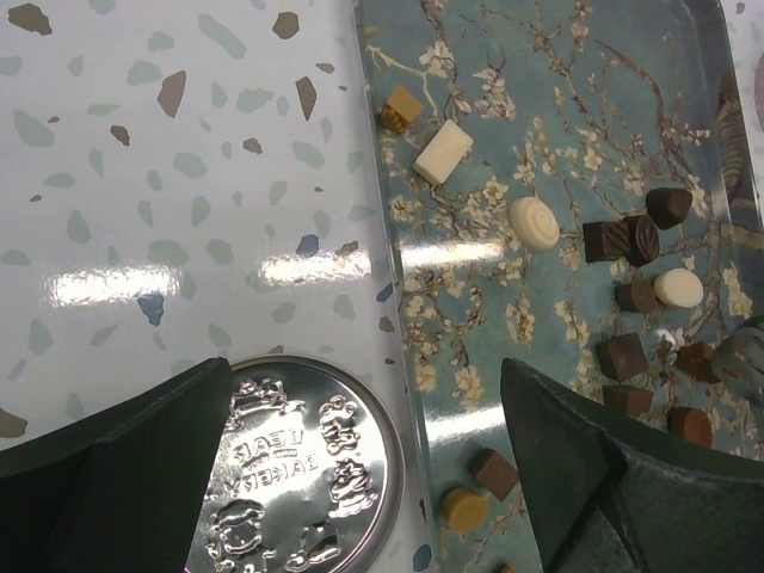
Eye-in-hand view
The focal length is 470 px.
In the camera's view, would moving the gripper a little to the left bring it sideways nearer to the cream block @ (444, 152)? No.
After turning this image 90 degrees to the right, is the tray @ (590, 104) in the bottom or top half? Bottom.
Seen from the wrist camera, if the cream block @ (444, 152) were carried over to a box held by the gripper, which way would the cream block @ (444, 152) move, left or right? Left.
